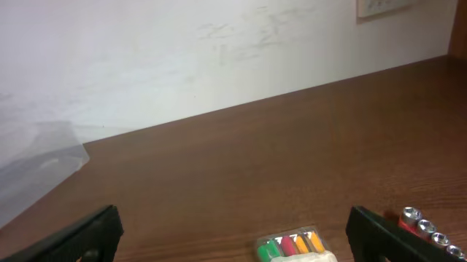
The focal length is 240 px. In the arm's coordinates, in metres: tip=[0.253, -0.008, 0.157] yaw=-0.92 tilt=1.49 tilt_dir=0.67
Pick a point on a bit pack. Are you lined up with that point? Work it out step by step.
Bit pack: pixel (295, 246)
Going straight down, the gripper lands: below the picture
Error right in the picture: about 0.030 m
Error up in the picture: about 0.082 m
Picture right, in the arm's axes = (cos(yaw), sin(yaw)) = (cos(-0.92), sin(-0.92)) = (0.606, -0.796)
Picture up, in the arm's axes = (-sin(yaw), cos(yaw)) = (0.796, 0.606)
Move = error right * picture right + error up * picture up = 0.030 * (0.606, -0.796) + 0.082 * (0.796, 0.606) = (0.083, 0.026) m
Target = tip + move = (0.253, -0.008) + (0.083, 0.026) = (0.336, 0.018) m
Distance to move = sqrt(0.083^2 + 0.026^2) = 0.087 m
Lined up (within 0.02 m)? 0.087 >= 0.02, so no
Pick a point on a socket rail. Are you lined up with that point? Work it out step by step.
Socket rail: pixel (423, 228)
Going straight down, the gripper lands: below the picture
Error right in the picture: about 0.149 m
Error up in the picture: about 0.082 m
Picture right, in the arm's axes = (cos(yaw), sin(yaw)) = (cos(-0.92), sin(-0.92)) = (0.606, -0.796)
Picture up, in the arm's axes = (-sin(yaw), cos(yaw)) = (0.796, 0.606)
Move = error right * picture right + error up * picture up = 0.149 * (0.606, -0.796) + 0.082 * (0.796, 0.606) = (0.156, -0.069) m
Target = tip + move = (0.253, -0.008) + (0.156, -0.069) = (0.409, -0.077) m
Distance to move = sqrt(0.156^2 + (-0.069)^2) = 0.171 m
Lined up (within 0.02 m)? 0.171 >= 0.02, so no
